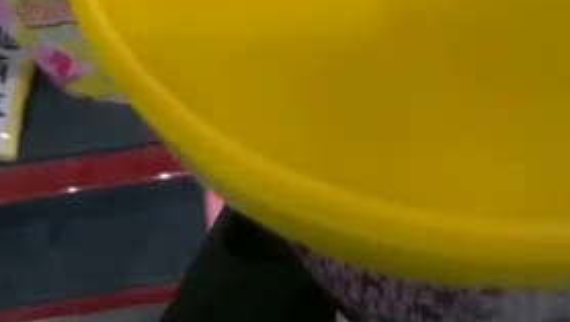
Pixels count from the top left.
The spot at 11,156 is at a depth of 0.74 m.
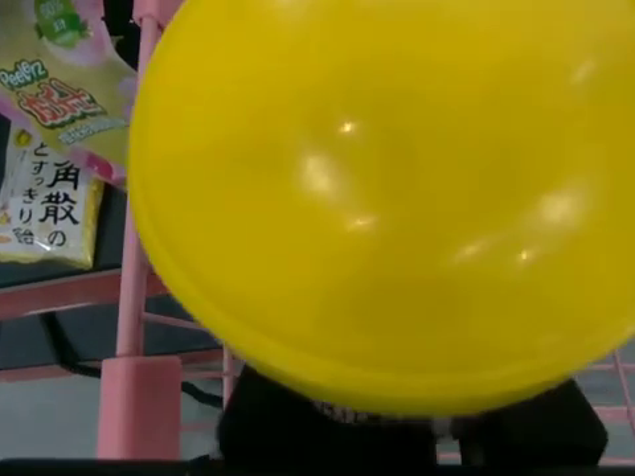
The spot at 111,76 is at a depth of 0.29 m.
